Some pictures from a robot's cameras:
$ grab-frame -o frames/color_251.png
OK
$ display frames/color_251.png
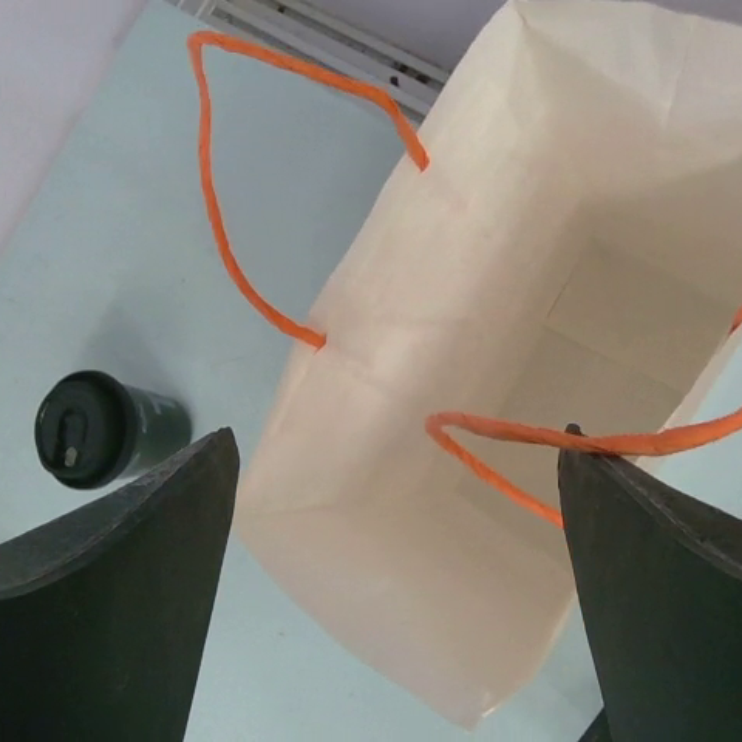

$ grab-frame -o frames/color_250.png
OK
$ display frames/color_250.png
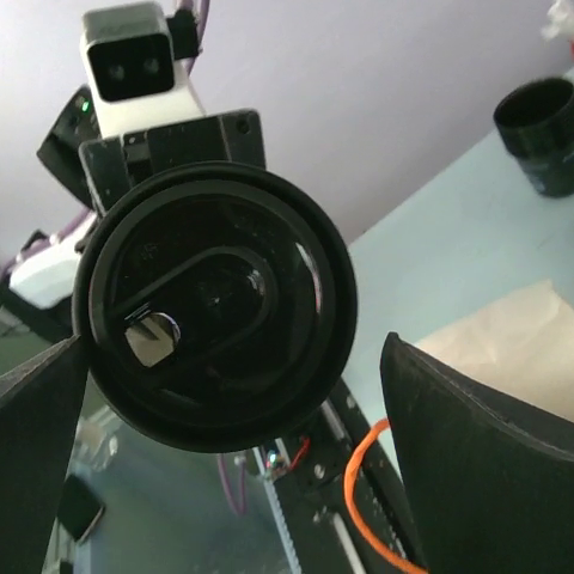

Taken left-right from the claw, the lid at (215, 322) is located 0.5 cm to the left.
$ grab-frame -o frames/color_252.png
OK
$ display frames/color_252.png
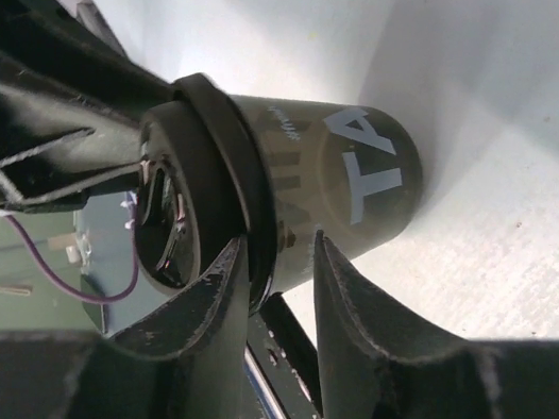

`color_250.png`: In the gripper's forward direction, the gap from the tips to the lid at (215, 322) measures 0.6 cm.
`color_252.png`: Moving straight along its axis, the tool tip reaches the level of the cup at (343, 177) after 2.9 cm.
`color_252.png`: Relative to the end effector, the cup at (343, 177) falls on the right.
